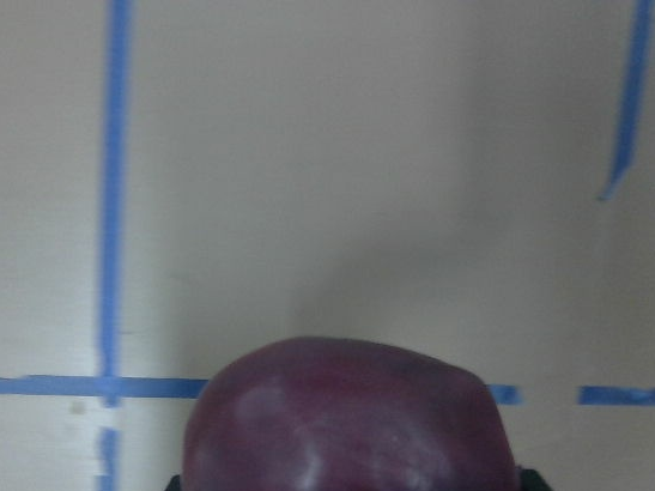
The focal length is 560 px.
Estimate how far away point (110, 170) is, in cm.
26.4
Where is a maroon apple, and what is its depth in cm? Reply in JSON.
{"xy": [343, 455], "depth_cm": 14.2}
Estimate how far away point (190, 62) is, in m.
0.257
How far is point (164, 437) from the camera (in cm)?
28.6
